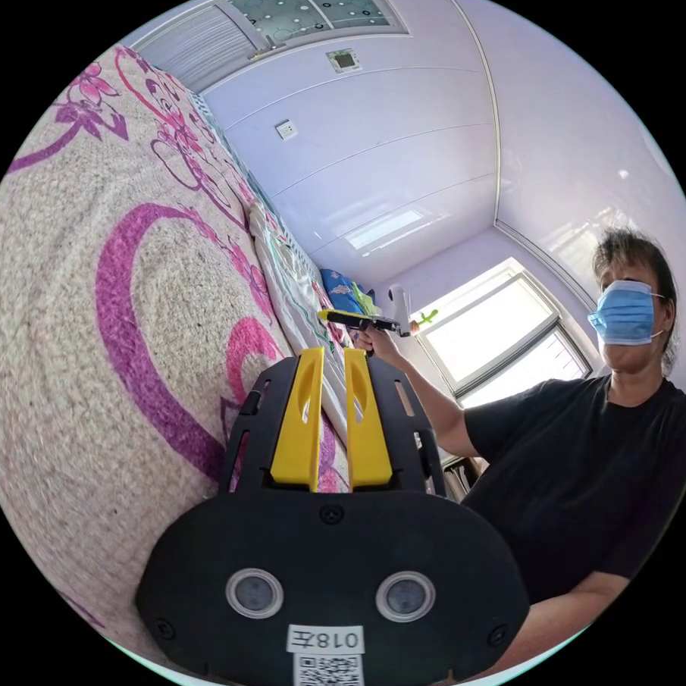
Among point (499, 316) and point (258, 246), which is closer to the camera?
point (258, 246)

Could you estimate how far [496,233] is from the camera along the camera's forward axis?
2599 mm

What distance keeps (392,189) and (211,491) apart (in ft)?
8.45

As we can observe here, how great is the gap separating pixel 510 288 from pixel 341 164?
250.1cm

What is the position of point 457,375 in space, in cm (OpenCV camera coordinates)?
(125.6, 34.6, 214.3)

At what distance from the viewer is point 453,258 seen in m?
2.69

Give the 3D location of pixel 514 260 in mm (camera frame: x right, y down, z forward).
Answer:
(2433, -1191, 2351)

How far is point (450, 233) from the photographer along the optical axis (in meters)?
2.59

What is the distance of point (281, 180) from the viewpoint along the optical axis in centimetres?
153.4

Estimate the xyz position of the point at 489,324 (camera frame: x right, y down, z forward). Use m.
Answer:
(1.760, -0.232, 2.234)

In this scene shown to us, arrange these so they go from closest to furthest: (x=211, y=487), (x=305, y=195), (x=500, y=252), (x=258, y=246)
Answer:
(x=211, y=487) → (x=258, y=246) → (x=305, y=195) → (x=500, y=252)

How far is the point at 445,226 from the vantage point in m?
2.47

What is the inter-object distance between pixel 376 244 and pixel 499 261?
1.80 meters

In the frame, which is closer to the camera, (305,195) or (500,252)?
(305,195)

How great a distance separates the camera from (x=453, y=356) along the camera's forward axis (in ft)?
7.36

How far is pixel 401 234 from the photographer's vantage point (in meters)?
2.40

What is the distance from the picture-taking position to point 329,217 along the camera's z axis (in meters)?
1.98

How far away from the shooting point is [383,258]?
2.60 meters

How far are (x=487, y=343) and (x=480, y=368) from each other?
349mm

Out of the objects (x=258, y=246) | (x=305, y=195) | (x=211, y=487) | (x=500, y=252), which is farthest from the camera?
(x=500, y=252)

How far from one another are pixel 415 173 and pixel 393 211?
0.51 metres

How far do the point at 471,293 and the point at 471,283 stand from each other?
14.1 cm

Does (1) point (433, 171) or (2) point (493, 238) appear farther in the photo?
(2) point (493, 238)
